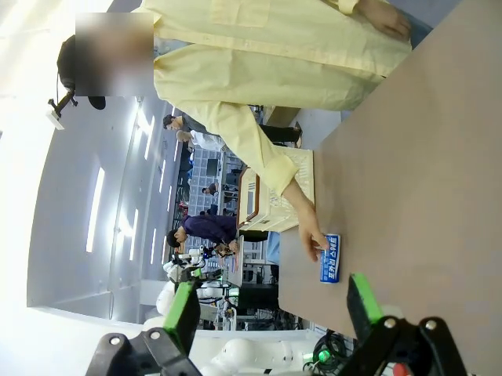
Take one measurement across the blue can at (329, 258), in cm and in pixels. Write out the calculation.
True size ≈ 13.5 cm
Edge pixels: (329, 283), (330, 234)
Apparent size = √((330 − 329)² + (283 − 234)²) = 49 px
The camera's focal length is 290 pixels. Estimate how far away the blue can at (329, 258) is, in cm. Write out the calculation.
Depth = focal length × true size ÷ apparent size = 290 × 13.5 ÷ 49 = 79.9 cm
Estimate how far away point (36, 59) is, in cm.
199.5
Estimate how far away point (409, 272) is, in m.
0.48
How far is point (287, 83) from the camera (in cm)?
63.8
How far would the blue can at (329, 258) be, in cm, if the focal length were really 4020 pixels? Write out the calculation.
Depth = focal length × true size ÷ apparent size = 4020 × 13.5 ÷ 49 = 1107.6 cm
